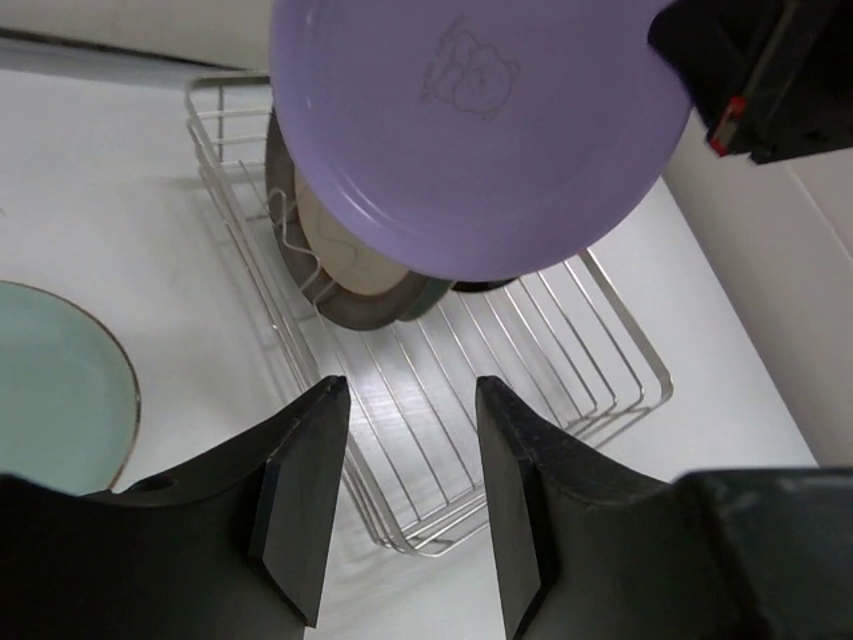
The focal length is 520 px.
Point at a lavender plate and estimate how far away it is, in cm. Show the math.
Pixel: (480, 120)
Endpoints: (285, 140), (677, 140)
Apparent size = 677 - 285 = 392 px
True size: about 17.9 cm
Distance from the camera = focal length * true size / apparent size = 520 * 17.9 / 392 = 23.7 cm
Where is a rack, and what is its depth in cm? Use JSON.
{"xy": [560, 374], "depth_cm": 56.8}
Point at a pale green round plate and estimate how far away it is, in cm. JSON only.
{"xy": [53, 387], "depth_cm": 35.9}
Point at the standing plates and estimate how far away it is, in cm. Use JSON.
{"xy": [353, 287], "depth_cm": 42.3}
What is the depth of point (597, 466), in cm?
8.1
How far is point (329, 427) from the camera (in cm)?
12.4
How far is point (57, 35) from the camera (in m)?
0.490
